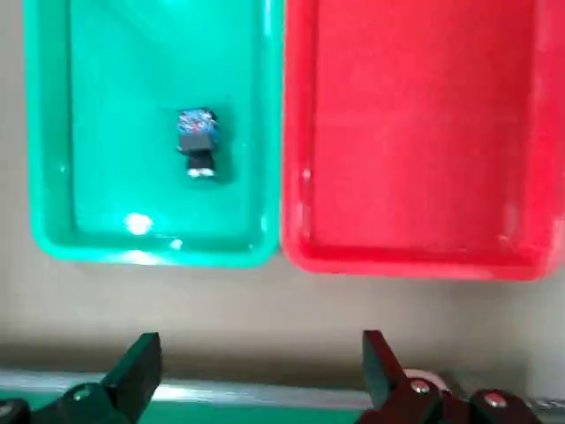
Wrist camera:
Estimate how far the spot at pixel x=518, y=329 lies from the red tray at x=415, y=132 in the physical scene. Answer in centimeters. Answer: 22.7 cm.
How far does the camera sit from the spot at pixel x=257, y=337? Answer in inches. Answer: 14.7 in.
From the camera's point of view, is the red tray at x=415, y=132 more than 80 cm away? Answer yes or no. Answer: No.
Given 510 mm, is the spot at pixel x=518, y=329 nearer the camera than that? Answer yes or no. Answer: Yes.
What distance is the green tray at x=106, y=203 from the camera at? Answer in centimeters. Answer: 37.8 cm.
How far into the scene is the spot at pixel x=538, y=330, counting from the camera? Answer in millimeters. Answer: 346 mm.
